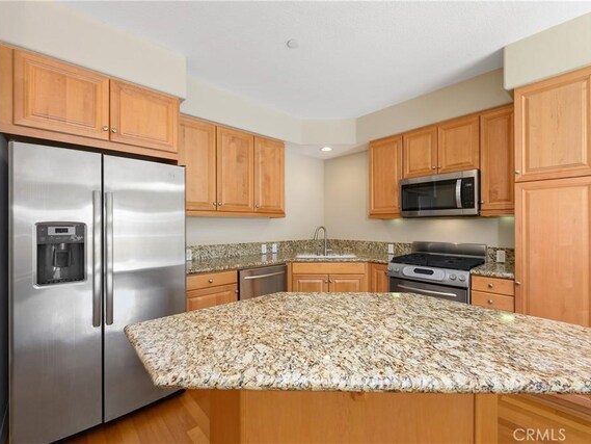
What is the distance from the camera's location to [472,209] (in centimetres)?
259

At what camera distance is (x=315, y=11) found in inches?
72.1

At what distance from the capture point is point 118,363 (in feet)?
6.32

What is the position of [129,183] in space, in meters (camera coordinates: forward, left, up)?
(1.96, 1.09, 0.25)

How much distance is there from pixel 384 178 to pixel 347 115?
920 mm

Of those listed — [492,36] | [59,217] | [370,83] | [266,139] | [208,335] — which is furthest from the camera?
[266,139]

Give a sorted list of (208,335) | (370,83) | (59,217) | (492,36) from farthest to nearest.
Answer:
(370,83)
(492,36)
(59,217)
(208,335)

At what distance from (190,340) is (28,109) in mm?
1816

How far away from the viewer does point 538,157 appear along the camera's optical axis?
2.05 meters

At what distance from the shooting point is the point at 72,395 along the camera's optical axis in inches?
69.5

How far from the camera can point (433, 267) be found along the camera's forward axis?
2.59 metres

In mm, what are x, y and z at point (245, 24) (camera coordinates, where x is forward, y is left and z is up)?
(1970, 333, 1332)

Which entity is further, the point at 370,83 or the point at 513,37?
the point at 370,83

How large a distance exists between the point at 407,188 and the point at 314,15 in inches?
76.0

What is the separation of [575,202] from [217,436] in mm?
2535

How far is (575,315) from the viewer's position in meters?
1.90

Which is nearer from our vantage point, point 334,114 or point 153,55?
point 153,55

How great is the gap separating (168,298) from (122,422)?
82 centimetres

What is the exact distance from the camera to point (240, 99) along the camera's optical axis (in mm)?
3103

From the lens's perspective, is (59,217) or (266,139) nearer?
(59,217)

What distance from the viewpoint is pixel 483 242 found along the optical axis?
2812 mm

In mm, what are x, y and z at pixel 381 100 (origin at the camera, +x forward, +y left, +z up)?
(3123, -947, 1329)

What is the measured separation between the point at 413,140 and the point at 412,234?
1080 mm
